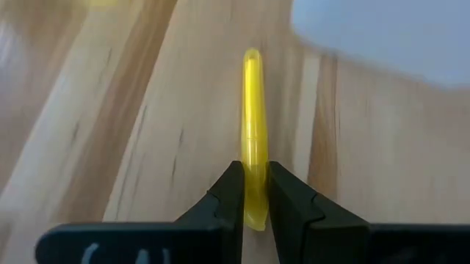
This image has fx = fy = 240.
Question: I'm curious how long the thin yellow marker seen at (252,132) is. In inches, please.
Answer: Lengthwise, the thin yellow marker seen at (252,132) comes in at around 2.9 inches.

Question: How wide is the thin yellow marker seen at (252,132), so I know how far to open the claw (inches)?
Answer: The thin yellow marker seen at (252,132) is approximately 0.4 inches in width.

Question: What's the camera depth reading for the thin yellow marker seen at (252,132) (inches)?
Answer: The camera sees the thin yellow marker seen at (252,132) at a depth of 3.7 inches.

